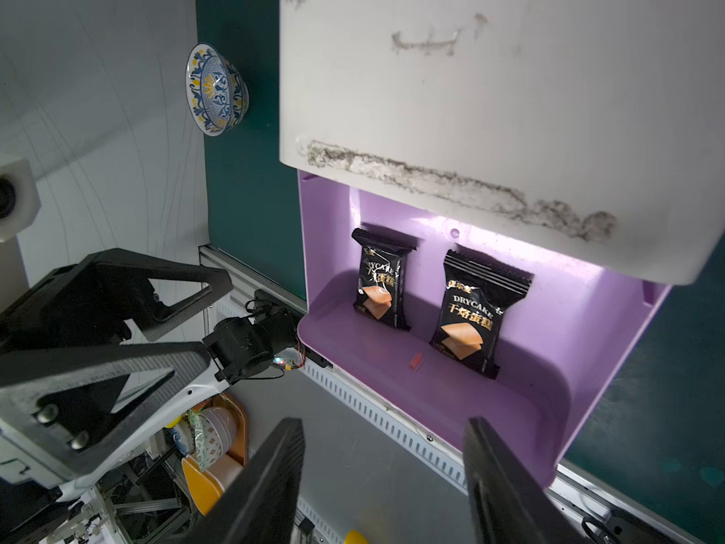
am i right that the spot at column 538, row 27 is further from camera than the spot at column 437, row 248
No.
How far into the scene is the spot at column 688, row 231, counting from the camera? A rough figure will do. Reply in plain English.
The camera is 4 inches from the spot at column 688, row 231.
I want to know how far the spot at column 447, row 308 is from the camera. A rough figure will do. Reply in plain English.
It's about 9 inches away.
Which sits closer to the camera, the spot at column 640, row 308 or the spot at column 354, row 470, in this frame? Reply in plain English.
The spot at column 640, row 308 is nearer.
